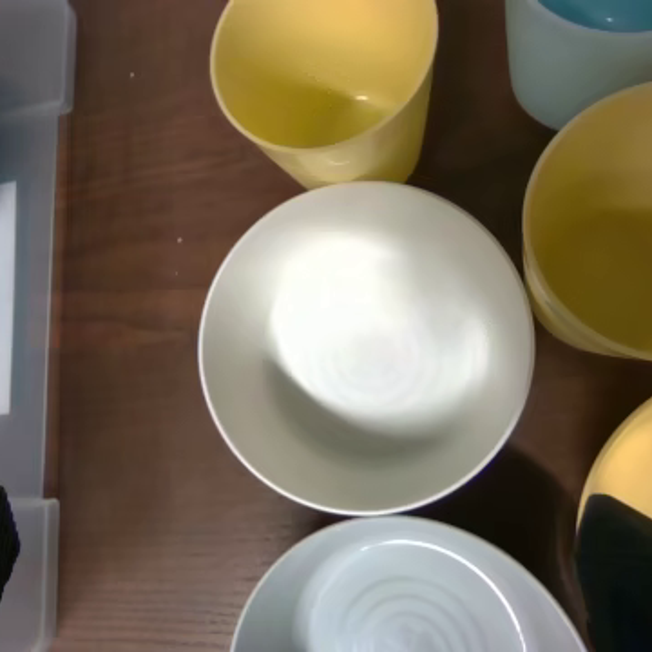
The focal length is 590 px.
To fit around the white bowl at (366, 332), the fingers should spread 0.12 m.
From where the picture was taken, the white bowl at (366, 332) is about 0.25 m away.
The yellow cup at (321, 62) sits 0.24 m from the camera.
